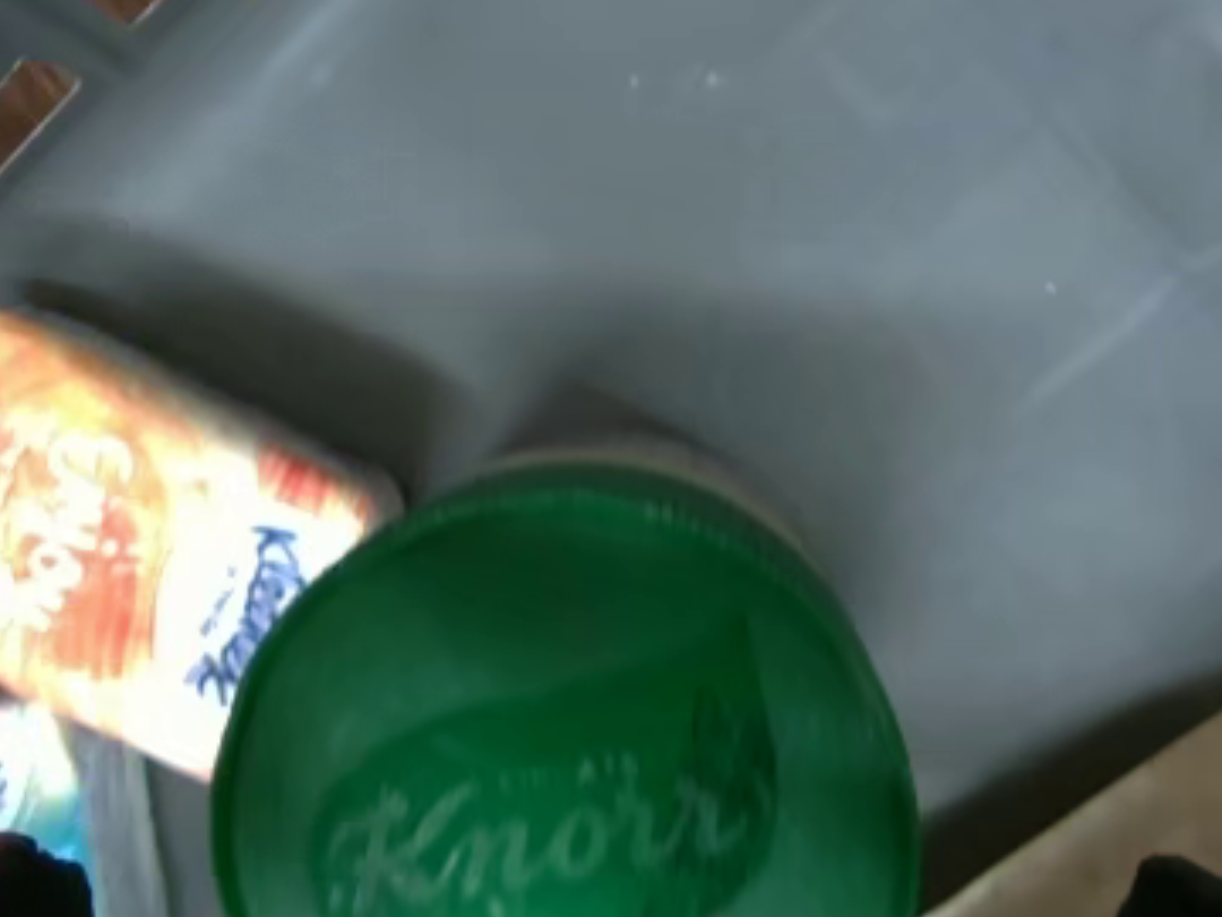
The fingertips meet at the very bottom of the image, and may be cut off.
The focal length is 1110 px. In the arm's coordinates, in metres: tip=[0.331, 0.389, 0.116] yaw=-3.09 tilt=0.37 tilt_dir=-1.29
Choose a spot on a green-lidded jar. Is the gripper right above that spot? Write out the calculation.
Green-lidded jar: pixel (565, 793)
Going straight down, the gripper lands at: (580, 881)
Gap right in the image ≈ -0.002 m
Gap up in the image ≈ 0.008 m
Image right, in the arm's axes = (cos(yaw), sin(yaw)) = (cos(-3.09), sin(-3.09)) = (-0.999, -0.052)
Image up, in the arm's axes = (-sin(yaw), cos(yaw)) = (0.052, -0.999)
Move = gap right × image right + gap up × image up = -0.002 × (-0.999, -0.052) + 0.008 × (0.052, -0.999) = (0.002, -0.008) m
New position = tip + move = (0.331, 0.389) + (0.002, -0.008) = (0.333, 0.381) m
Distance to move = √(0.002² + (-0.008)²) = 0.008 m
Lined up (within 0.02 m)? 0.008 < 0.02, so yes
